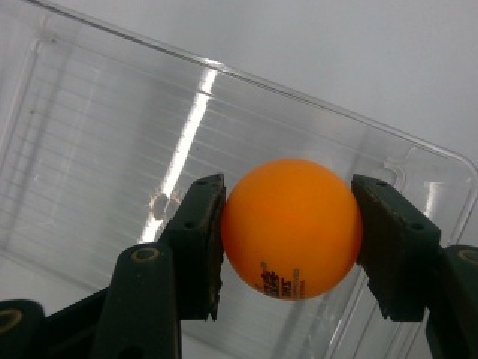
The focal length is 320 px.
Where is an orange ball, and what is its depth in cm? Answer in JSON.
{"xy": [292, 228], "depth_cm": 7.1}
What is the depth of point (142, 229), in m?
0.21
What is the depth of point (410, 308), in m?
0.07
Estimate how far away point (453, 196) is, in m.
0.18
